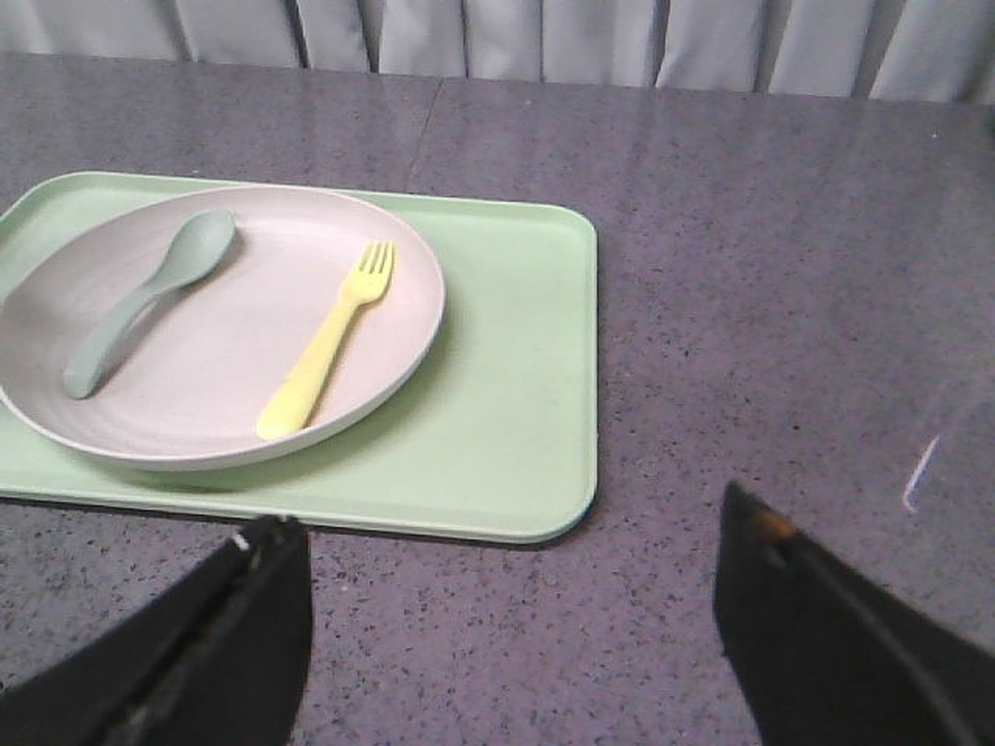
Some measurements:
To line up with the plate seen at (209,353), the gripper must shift left.
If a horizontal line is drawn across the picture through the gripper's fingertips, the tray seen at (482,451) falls above it.
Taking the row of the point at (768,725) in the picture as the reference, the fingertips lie above it.
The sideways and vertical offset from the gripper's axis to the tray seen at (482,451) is 0.9 cm to the left and 10.0 cm down.
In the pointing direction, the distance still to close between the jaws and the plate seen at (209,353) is 28.6 cm.
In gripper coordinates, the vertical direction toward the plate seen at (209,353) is down.
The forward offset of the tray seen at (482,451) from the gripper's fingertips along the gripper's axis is 22.6 cm.
